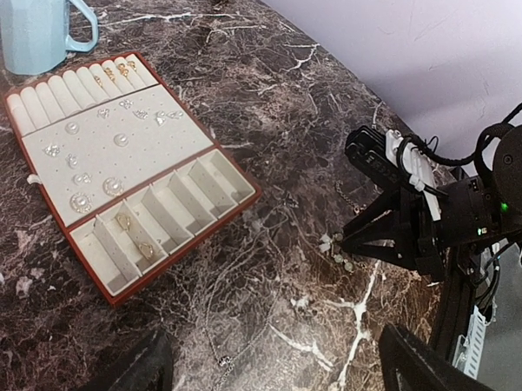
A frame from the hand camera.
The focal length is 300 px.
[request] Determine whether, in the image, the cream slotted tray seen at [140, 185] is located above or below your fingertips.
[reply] Above
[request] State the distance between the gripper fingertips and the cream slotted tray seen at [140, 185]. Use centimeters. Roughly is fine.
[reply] Approx. 17 centimetres
